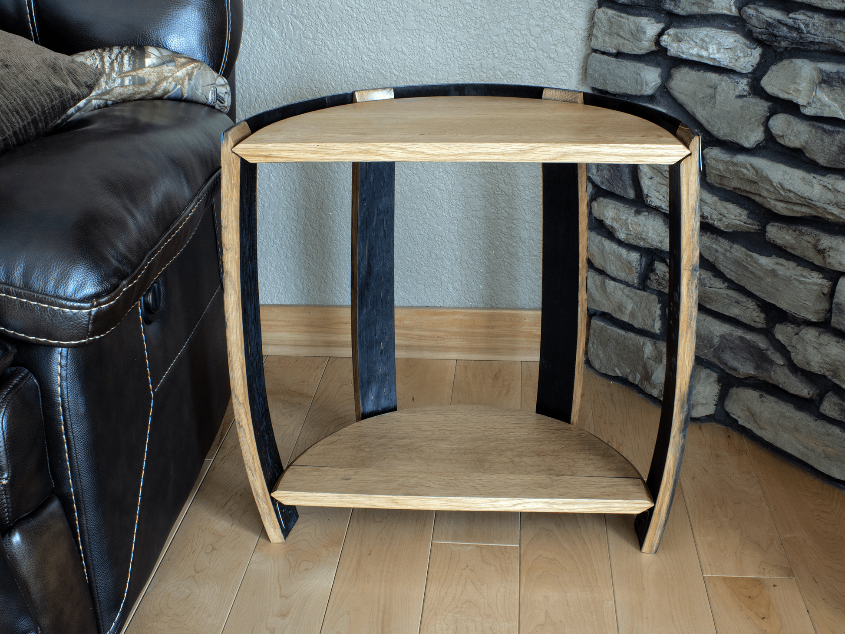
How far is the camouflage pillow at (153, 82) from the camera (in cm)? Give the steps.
Opposite edges: (57, 121), (230, 107)
True size ~ 23.4 cm
Size in the image = sqrt((230 - 57)**2 + (121 - 107)**2) = 174 px
Focal length ~ 710 px
Distance = focal length * true size / size in the image = 710 * 23.4 / 174 = 95.5 cm
